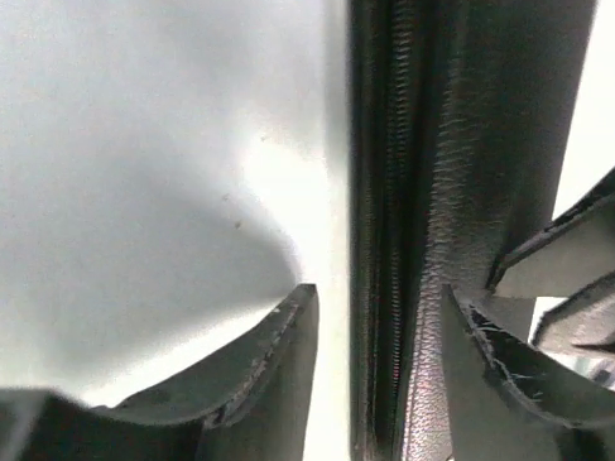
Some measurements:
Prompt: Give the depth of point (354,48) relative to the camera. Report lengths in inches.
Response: 5

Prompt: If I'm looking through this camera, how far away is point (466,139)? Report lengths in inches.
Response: 6

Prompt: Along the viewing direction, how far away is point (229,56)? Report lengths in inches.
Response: 4

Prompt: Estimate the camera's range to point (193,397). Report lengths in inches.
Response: 3

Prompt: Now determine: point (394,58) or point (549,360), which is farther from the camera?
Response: point (394,58)

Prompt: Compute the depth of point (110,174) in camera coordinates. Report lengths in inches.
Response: 4

